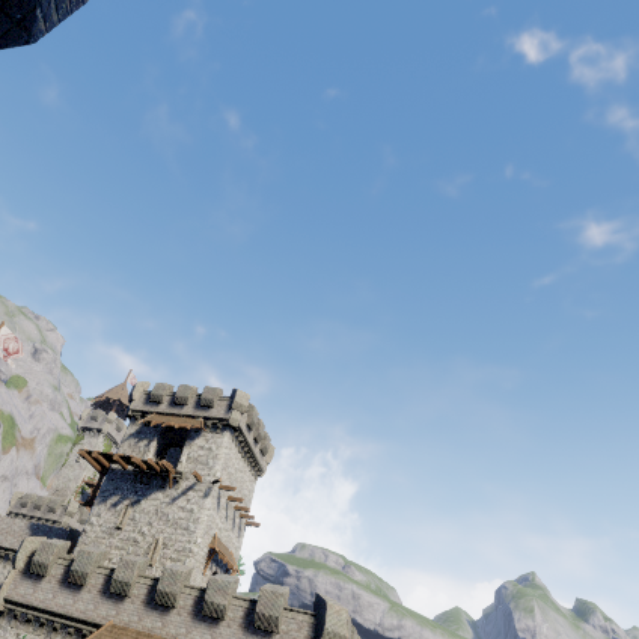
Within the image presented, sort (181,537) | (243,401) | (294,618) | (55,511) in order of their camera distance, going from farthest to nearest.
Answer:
(55,511), (243,401), (181,537), (294,618)

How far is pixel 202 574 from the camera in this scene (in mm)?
36413

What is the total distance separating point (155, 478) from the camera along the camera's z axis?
128 ft

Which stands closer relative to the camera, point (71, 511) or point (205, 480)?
point (205, 480)

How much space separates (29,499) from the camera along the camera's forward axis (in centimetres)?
6774

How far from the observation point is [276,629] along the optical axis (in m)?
26.3

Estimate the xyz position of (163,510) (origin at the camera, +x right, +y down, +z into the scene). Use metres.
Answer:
(-12.52, 14.62, 37.24)

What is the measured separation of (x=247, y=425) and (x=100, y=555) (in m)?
16.3

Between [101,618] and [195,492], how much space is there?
1121 centimetres

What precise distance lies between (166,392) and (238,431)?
7.77 meters

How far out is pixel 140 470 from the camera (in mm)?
38597

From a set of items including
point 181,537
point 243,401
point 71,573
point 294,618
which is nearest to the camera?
point 294,618

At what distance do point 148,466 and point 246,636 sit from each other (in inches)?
664

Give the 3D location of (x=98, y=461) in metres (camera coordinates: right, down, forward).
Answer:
(-18.94, 11.85, 39.30)

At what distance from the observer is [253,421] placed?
4397 cm

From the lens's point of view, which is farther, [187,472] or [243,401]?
[243,401]

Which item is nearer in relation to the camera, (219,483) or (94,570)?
(94,570)

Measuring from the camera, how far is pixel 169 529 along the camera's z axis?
36.3 m

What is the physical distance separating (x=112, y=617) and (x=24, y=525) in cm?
2486

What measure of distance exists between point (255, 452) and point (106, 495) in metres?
13.6

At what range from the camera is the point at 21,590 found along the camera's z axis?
29025 mm

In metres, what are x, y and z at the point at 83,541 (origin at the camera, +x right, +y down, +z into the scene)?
(-18.56, 17.01, 36.39)

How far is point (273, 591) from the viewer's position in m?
27.2
